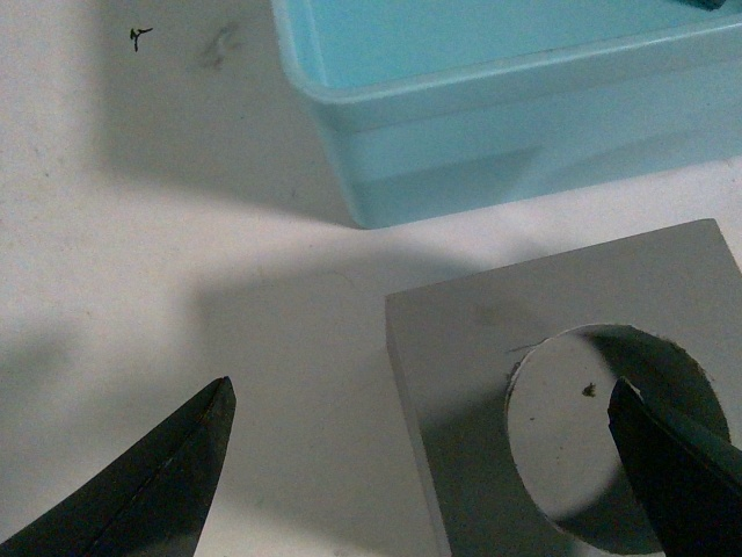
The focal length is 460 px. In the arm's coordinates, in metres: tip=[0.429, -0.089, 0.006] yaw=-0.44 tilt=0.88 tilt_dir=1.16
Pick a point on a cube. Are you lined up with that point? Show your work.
Cube: pixel (464, 348)
Where the gripper would land, going straight down: (408, 388)
Gap right in the picture ≈ 0.013 m
Gap up in the picture ≈ 0.010 m
Picture right, in the arm's axes = (cos(yaw), sin(yaw)) = (cos(-0.44), sin(-0.44)) = (0.905, -0.426)
Picture up, in the arm's axes = (-sin(yaw), cos(yaw)) = (0.426, 0.905)
Move = gap right × picture right + gap up × picture up = 0.013 × (0.905, -0.426) + 0.010 × (0.426, 0.905) = (0.016, 0.004) m
Goal = tip + move = (0.429, -0.089) + (0.016, 0.004) = (0.445, -0.085) m
Distance to move = √(0.016² + 0.004²) = 0.016 m
Lined up (within 0.02 m)? 0.016 < 0.02, so yes
